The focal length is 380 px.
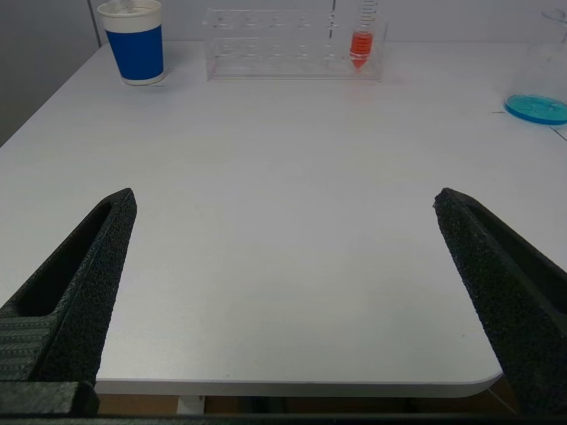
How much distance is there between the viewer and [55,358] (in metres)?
0.068

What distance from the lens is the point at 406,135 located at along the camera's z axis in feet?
1.382

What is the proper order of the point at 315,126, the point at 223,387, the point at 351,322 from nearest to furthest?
1. the point at 223,387
2. the point at 351,322
3. the point at 315,126

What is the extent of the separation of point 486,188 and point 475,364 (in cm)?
18.3

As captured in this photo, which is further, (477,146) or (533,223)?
(477,146)

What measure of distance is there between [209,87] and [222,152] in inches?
6.57

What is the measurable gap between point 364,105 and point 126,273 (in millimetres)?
344

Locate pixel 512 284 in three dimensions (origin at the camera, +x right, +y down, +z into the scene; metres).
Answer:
(0.050, 0.016, 0.087)

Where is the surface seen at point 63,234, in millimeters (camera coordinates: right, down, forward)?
(-174, 17, 288)

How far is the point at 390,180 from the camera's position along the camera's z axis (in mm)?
357

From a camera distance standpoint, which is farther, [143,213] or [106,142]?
[106,142]

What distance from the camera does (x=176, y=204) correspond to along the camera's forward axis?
32.0cm

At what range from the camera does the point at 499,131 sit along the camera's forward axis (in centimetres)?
43.2

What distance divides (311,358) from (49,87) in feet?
2.614

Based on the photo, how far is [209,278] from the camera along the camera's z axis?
0.262m

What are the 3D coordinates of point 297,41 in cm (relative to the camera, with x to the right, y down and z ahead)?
(1.9, -23.5, 52.1)

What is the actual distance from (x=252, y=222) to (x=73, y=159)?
0.204m

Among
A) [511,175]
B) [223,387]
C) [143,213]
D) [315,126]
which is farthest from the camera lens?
[315,126]

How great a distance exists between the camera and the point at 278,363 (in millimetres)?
217

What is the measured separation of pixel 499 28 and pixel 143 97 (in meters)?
0.603

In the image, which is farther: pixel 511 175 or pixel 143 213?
pixel 511 175

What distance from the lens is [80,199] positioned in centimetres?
32.1

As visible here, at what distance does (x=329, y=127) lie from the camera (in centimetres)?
43.1
